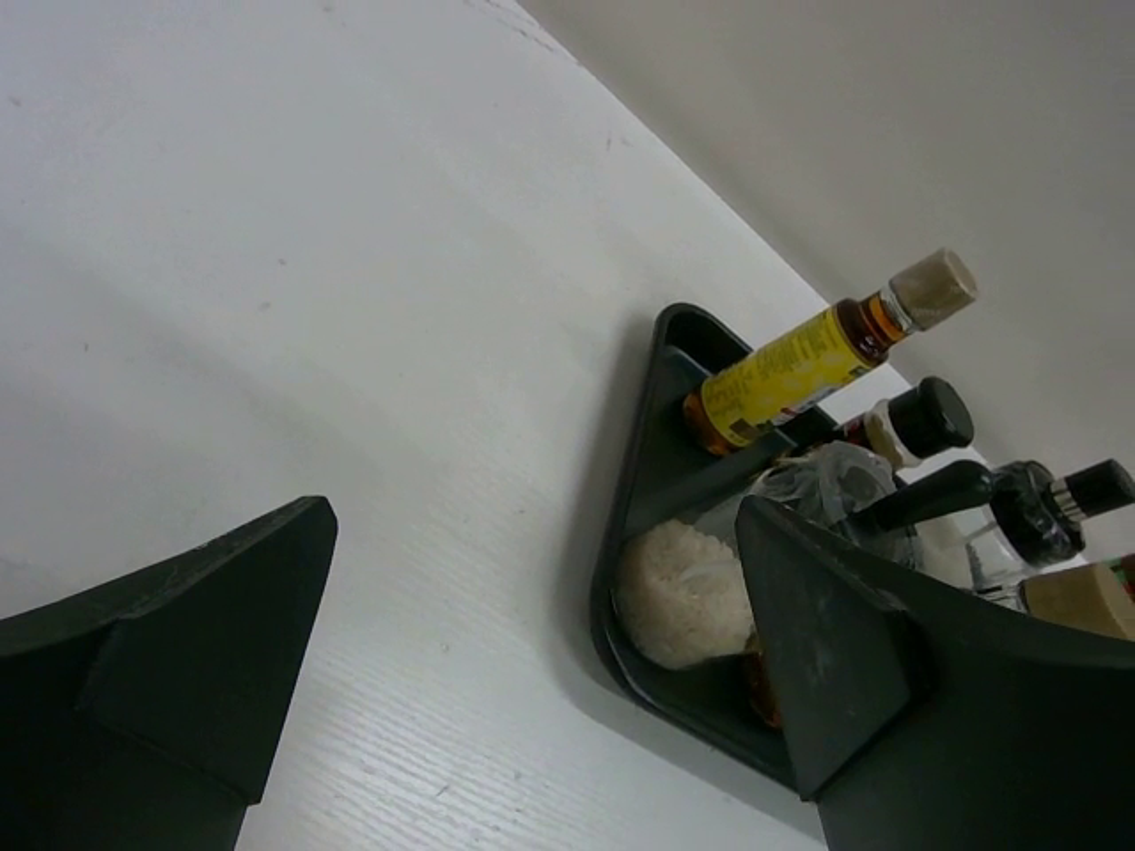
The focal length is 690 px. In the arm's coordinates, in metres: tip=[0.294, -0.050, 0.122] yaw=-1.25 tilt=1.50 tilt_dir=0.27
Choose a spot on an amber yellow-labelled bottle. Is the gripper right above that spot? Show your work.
Amber yellow-labelled bottle: at (841, 344)
Spot straight below the gripper: (332, 643)
Offset right in the picture ≈ 0.176 m
Offset up in the picture ≈ 0.146 m
Picture right, in the arm's axes = (cos(yaw), sin(yaw)) = (cos(-1.25), sin(-1.25)) = (0.315, -0.949)
Picture up, in the arm's axes = (-sin(yaw), cos(yaw)) = (0.949, 0.315)
Move = offset right * picture right + offset up * picture up = 0.176 * (0.315, -0.949) + 0.146 * (0.949, 0.315) = (0.194, -0.121) m
Target = tip + move = (0.294, -0.050) + (0.194, -0.121) = (0.488, -0.171) m
Length of the move = sqrt(0.194^2 + (-0.121)^2) = 0.229 m
Lined up (within 0.02 m)? 0.229 >= 0.02, so no
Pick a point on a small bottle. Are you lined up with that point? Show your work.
Small bottle: at (919, 424)
Spot straight below the gripper: (332, 643)
Offset right in the picture ≈ 0.245 m
Offset up in the picture ≈ 0.132 m
Picture right, in the arm's axes = (cos(yaw), sin(yaw)) = (cos(-1.25), sin(-1.25)) = (0.315, -0.949)
Picture up, in the arm's axes = (-sin(yaw), cos(yaw)) = (0.949, 0.315)
Move = offset right * picture right + offset up * picture up = 0.245 * (0.315, -0.949) + 0.132 * (0.949, 0.315) = (0.202, -0.191) m
Target = tip + move = (0.294, -0.050) + (0.202, -0.191) = (0.496, -0.241) m
Length of the move = sqrt(0.202^2 + (-0.191)^2) = 0.278 m
Lined up (within 0.02 m)? 0.278 >= 0.02, so no
